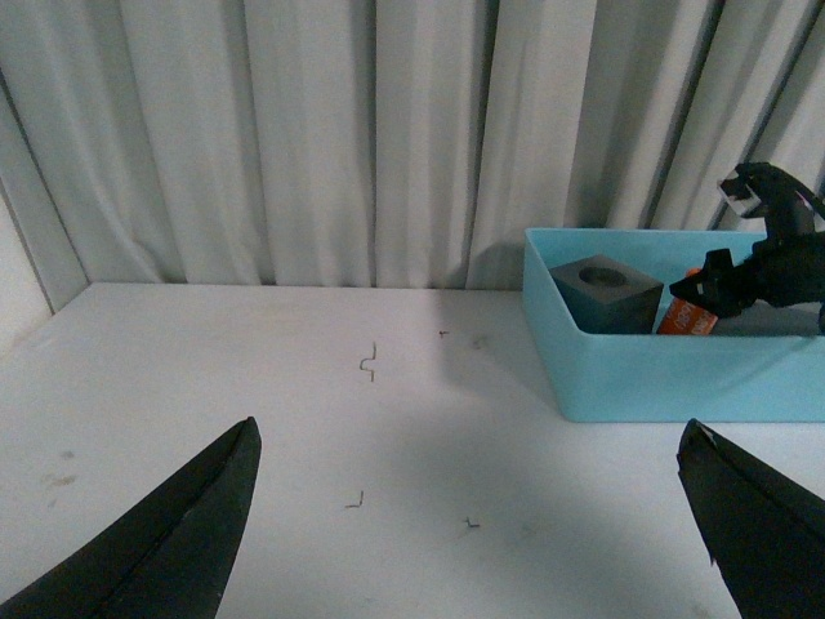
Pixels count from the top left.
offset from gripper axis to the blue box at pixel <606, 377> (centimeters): right: 15.9 / down: 19.7
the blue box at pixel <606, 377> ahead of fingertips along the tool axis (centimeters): 28.0
